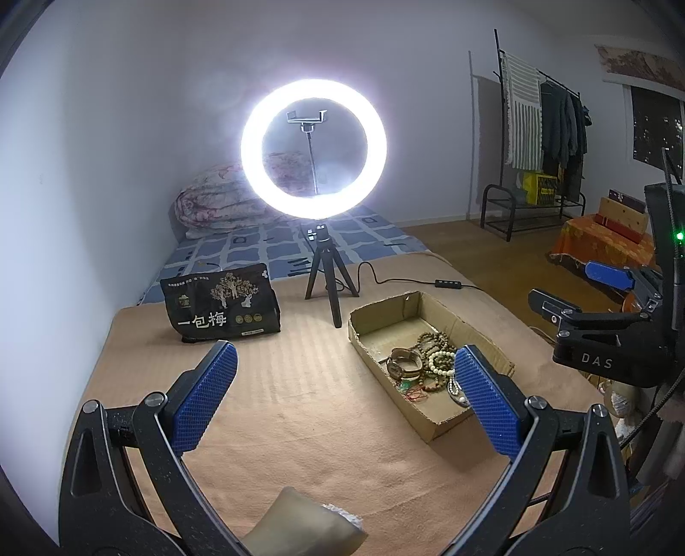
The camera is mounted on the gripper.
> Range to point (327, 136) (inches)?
61.2 in
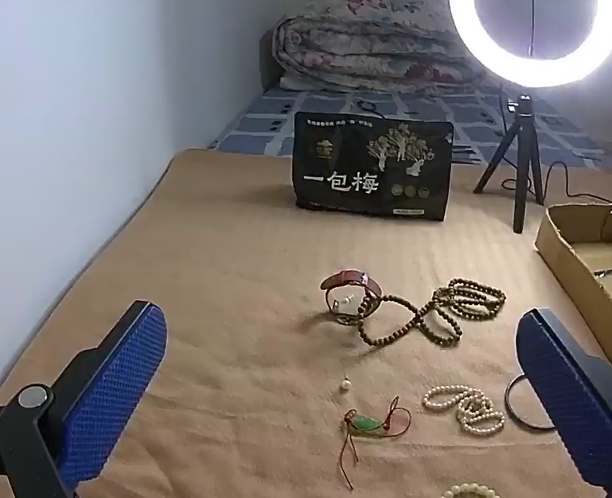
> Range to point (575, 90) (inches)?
62.5 in
